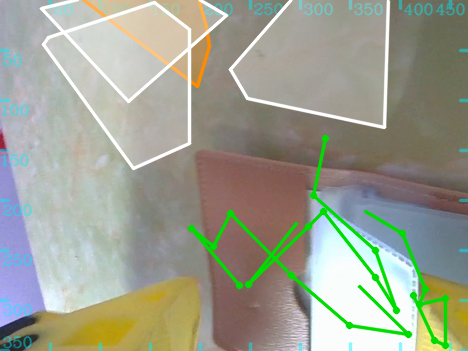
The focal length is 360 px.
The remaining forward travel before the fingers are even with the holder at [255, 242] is 2 inches.
